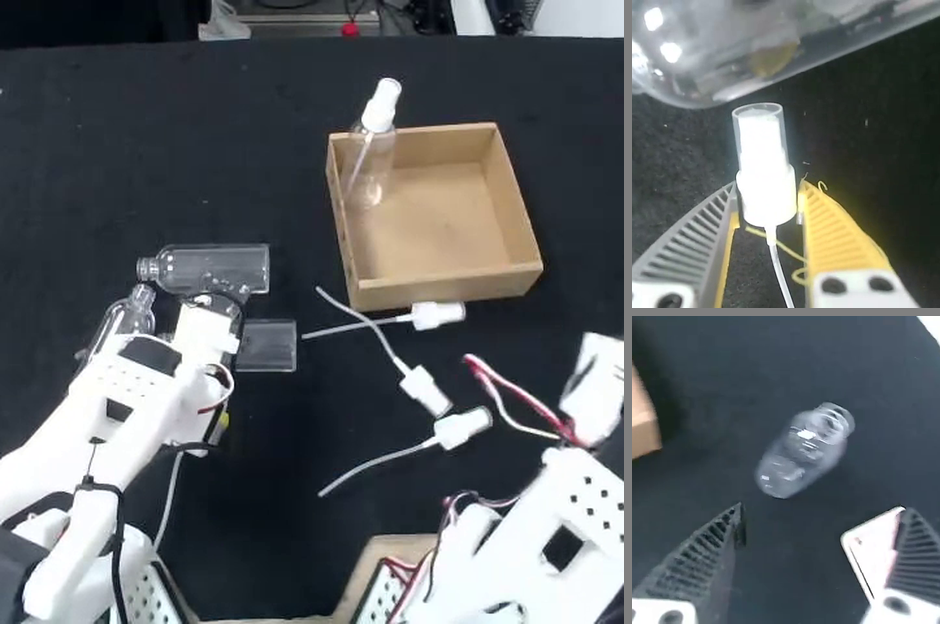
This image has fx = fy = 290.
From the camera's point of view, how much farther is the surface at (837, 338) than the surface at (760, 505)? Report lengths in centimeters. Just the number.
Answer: 7.5
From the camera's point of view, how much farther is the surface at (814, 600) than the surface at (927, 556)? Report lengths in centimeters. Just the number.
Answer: 14.9
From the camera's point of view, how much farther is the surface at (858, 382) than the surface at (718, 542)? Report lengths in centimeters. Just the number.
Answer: 21.5
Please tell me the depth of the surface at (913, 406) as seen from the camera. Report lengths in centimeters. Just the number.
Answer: 32.9
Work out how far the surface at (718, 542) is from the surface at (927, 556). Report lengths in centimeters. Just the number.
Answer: 6.8
